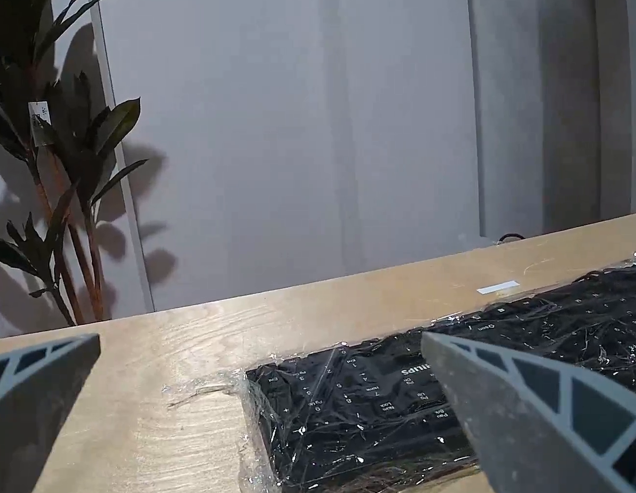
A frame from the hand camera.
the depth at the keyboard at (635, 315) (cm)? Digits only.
34.9
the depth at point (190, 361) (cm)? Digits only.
40.7
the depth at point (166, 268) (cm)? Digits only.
184.0
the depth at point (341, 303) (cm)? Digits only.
48.8
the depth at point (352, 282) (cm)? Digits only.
53.7
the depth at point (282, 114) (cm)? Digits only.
179.9
